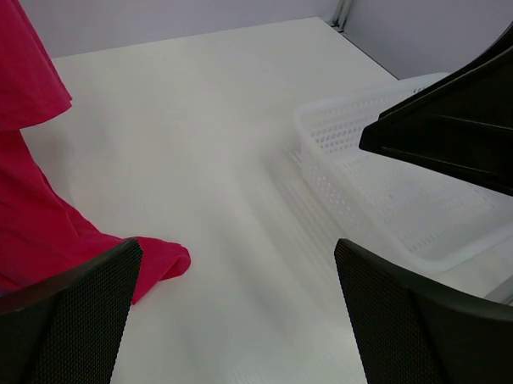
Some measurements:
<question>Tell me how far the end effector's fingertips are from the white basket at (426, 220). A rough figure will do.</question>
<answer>428mm</answer>
